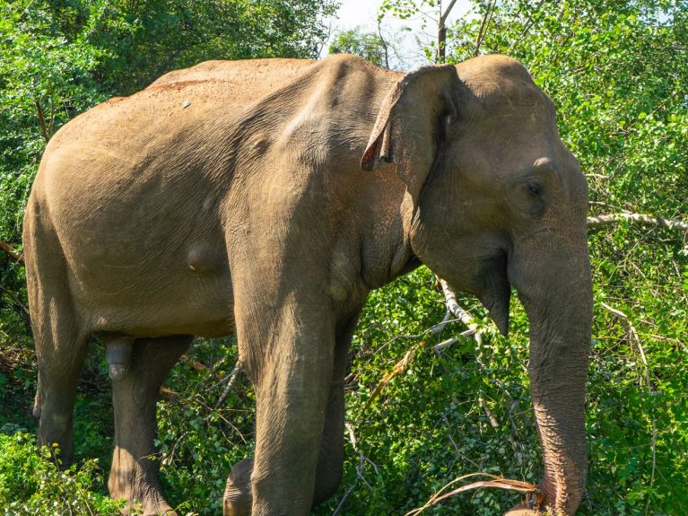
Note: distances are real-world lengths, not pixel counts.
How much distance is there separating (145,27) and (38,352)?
4.83 m

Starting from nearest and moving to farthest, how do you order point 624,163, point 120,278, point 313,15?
1. point 120,278
2. point 624,163
3. point 313,15

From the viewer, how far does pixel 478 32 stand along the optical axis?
7.88m

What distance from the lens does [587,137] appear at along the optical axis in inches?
234

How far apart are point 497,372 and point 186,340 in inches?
68.6

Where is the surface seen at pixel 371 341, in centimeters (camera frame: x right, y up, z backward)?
(16, -49, -614)

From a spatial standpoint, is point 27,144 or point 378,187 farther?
point 27,144

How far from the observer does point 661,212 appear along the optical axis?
20.0ft

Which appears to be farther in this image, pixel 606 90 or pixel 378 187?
pixel 606 90

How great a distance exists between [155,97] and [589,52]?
10.2 ft

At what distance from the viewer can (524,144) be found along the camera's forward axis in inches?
156

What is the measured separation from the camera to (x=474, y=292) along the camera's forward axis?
411 cm

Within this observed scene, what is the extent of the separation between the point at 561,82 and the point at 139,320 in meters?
2.98

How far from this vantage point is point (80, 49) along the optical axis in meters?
6.77

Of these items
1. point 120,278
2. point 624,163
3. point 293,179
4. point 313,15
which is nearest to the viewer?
point 293,179

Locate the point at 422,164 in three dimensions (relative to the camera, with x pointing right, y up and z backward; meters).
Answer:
(0.30, 0.35, -3.92)

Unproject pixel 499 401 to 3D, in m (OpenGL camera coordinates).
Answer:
(0.78, -0.72, -5.27)

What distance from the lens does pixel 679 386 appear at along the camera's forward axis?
497cm

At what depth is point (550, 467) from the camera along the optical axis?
3.74 metres

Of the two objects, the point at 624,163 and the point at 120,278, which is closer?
the point at 120,278

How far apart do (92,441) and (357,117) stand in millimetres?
3485

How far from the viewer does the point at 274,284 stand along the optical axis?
4211 millimetres

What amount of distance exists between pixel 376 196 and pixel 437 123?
1.29ft
